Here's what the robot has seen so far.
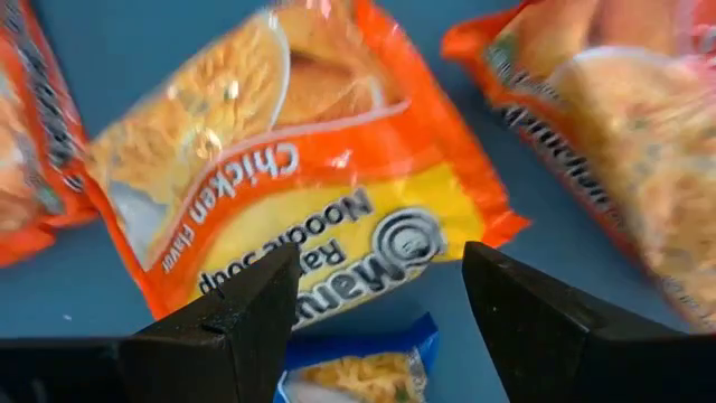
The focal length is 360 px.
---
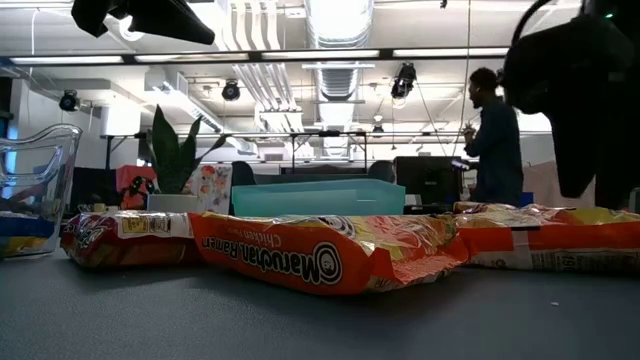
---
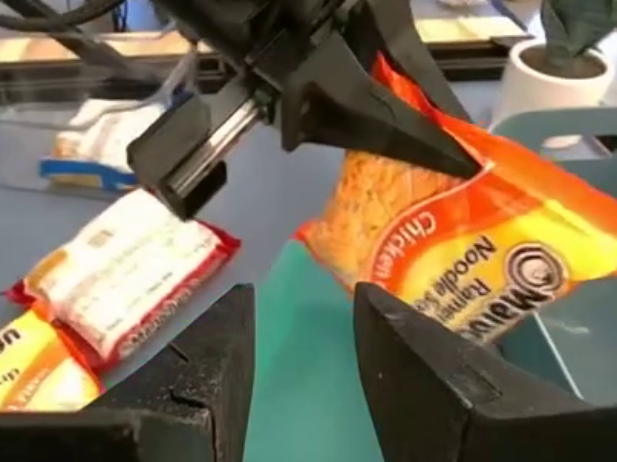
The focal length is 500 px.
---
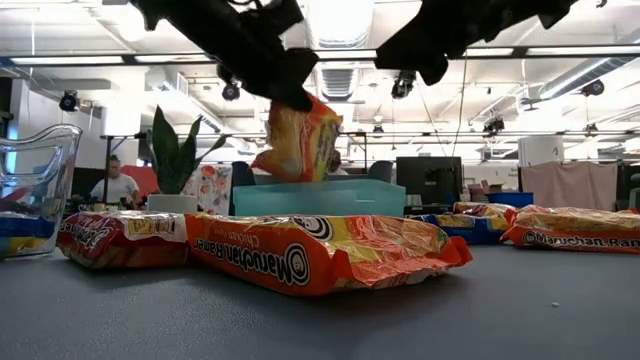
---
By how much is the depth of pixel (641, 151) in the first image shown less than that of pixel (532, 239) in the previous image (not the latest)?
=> 3.5 inches
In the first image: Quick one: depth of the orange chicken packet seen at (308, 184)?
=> 4.5 inches
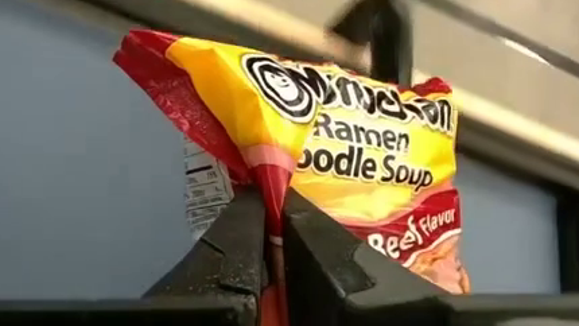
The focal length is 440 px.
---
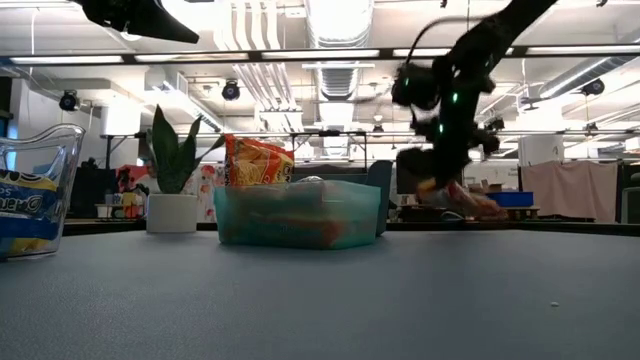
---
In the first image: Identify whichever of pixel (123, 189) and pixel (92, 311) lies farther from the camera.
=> Pixel (92, 311)
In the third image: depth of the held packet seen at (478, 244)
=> 8.0 inches
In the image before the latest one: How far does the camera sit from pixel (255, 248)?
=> 2.9 inches
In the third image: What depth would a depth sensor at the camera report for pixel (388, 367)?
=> 3.4 inches
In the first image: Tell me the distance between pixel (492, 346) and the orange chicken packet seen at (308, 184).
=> 2.7 inches
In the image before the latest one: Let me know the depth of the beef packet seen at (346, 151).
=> 4.5 inches
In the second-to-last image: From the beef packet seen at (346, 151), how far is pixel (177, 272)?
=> 2.4 inches
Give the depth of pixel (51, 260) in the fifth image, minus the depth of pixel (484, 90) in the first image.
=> 1.9 inches
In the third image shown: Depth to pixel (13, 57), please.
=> 22.3 inches
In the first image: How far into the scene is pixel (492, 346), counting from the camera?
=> 3.5 inches
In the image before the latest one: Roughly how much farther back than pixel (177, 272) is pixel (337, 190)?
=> 1.9 inches
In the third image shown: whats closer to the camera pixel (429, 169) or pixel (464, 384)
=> Pixel (464, 384)
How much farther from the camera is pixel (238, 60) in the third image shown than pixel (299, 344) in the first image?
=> 1.5 inches
